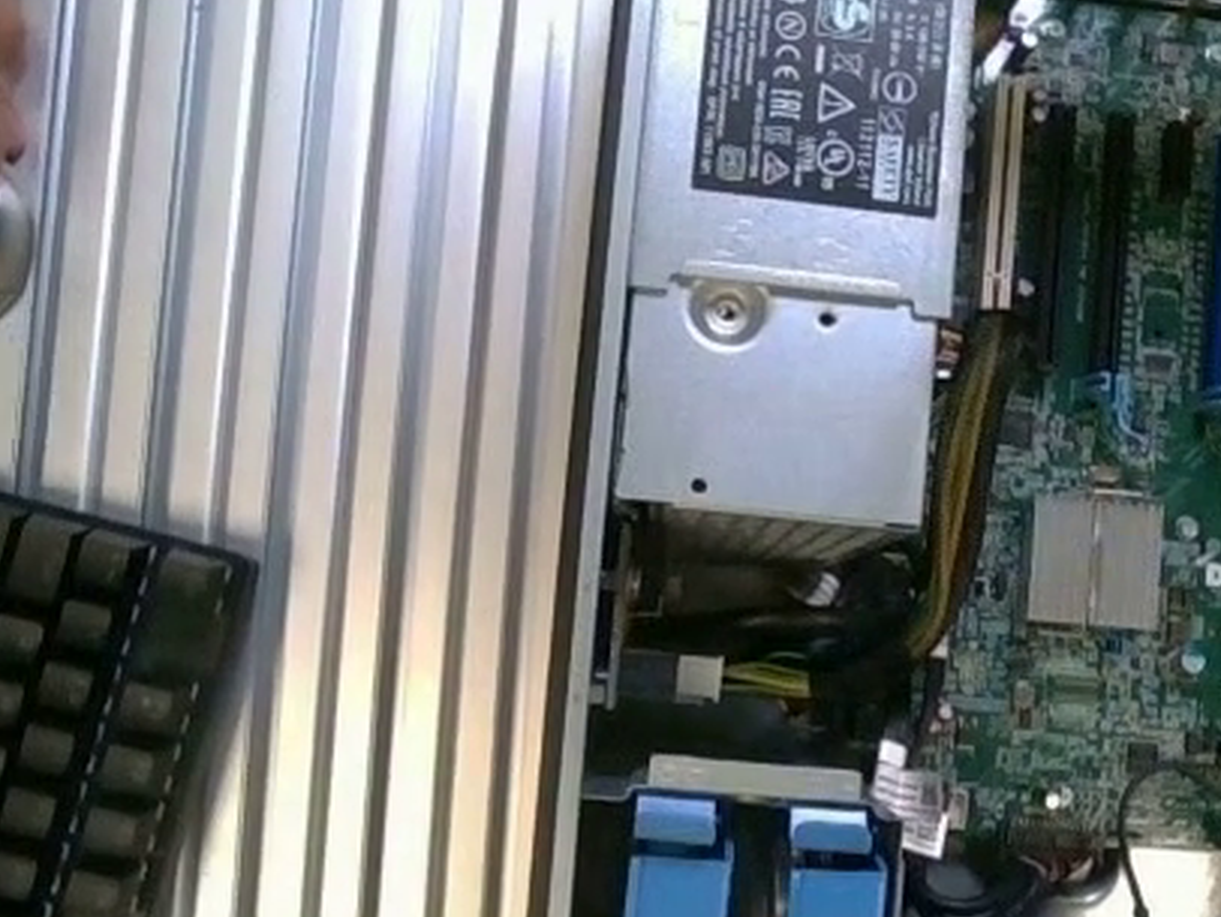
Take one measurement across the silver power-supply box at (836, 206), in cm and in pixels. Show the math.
True size ≈ 6.4 cm
Edge pixels: (638, 193), (956, 215)
Apparent size = sqrt((956 - 638)^2 + (215 - 193)^2) = 319 px
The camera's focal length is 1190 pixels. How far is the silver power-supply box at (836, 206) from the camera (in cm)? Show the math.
Distance from the camera = focal length * true size / apparent size = 1190 * 6.4 / 319 = 23.9 cm
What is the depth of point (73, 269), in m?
0.385
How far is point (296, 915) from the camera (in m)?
0.389
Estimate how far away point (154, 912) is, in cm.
37.3
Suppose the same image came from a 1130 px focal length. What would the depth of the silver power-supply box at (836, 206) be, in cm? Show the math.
Distance from the camera = focal length * true size / apparent size = 1130 * 6.4 / 319 = 22.7 cm
